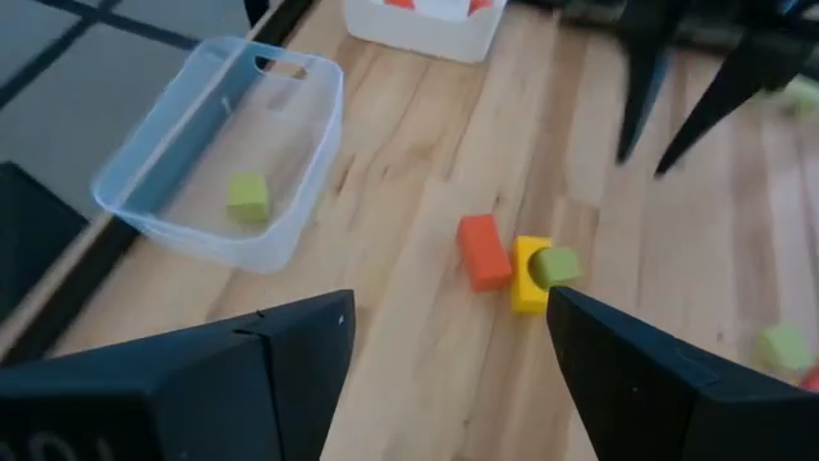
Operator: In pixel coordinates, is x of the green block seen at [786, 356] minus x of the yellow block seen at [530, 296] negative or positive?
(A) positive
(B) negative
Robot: A
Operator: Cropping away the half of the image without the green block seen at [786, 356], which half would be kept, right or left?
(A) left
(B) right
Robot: B
